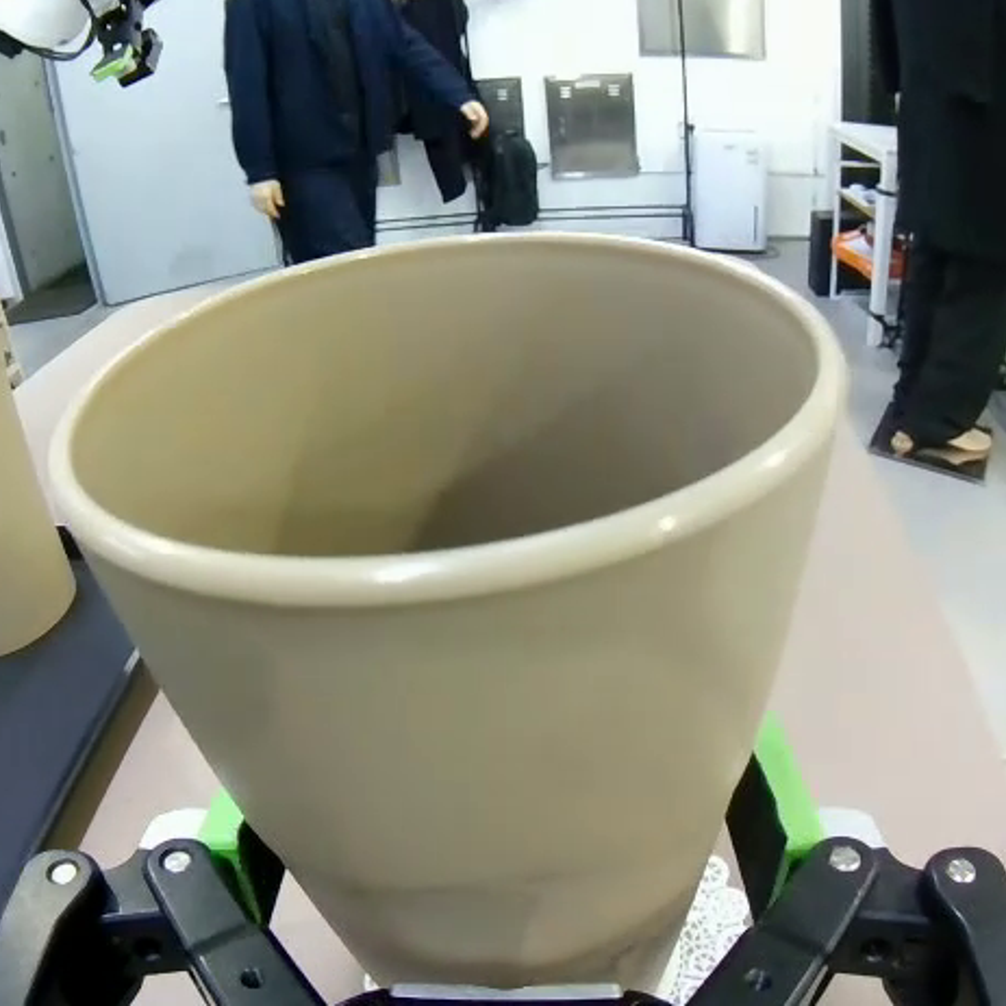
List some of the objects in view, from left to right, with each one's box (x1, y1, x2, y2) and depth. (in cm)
1. black backpack: [476, 130, 539, 232], 343.4 cm
2. white lace doily: [658, 856, 750, 1004], 17.6 cm

